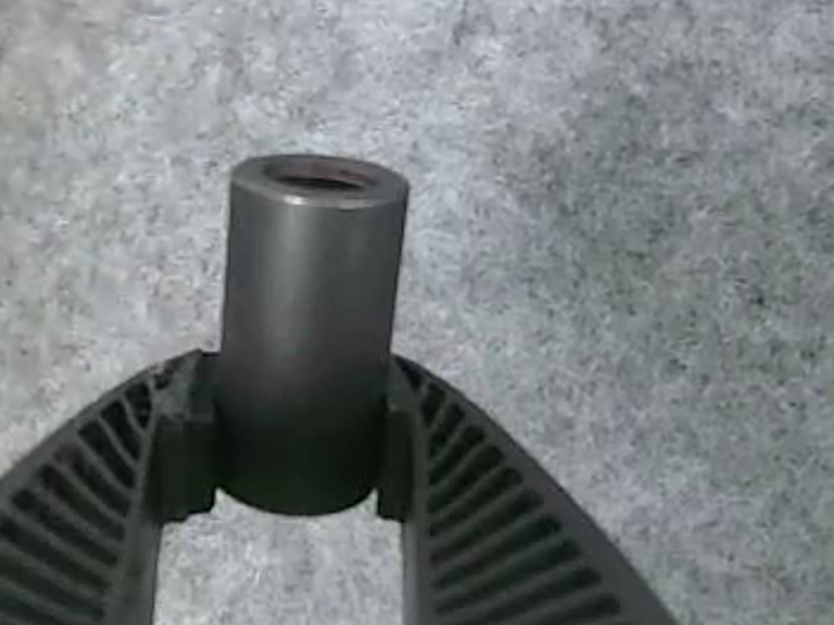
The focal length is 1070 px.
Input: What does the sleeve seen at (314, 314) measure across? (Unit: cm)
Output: Just about 2.0 cm.
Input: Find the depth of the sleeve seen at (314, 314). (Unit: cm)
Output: Looks like 11.7 cm.
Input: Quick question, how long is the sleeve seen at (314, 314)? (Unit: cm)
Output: close to 4.2 cm
